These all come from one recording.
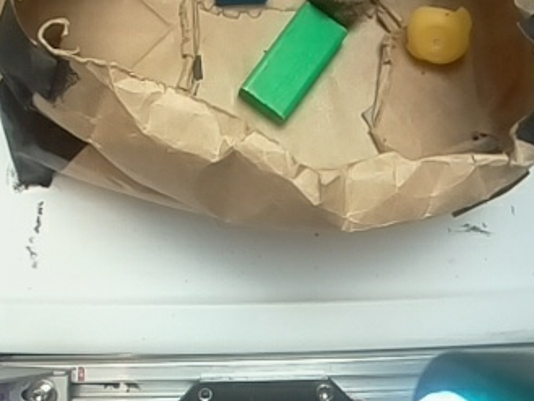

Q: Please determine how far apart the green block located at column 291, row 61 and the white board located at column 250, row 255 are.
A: 4.3 inches
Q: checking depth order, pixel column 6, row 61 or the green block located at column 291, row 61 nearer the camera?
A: Pixel column 6, row 61
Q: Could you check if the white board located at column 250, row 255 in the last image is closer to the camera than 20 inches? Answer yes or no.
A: Yes
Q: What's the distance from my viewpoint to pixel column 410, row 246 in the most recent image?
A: 12.3 inches
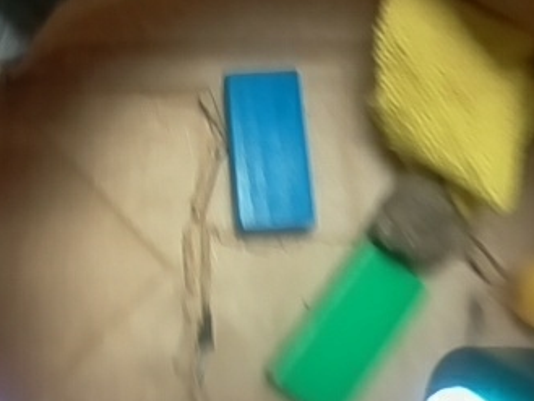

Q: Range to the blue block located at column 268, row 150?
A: 8.1 inches
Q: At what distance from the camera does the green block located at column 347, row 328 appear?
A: 7.7 inches
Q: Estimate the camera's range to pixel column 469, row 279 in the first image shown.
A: 12.5 inches
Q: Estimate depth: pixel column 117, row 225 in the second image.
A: 8.1 inches
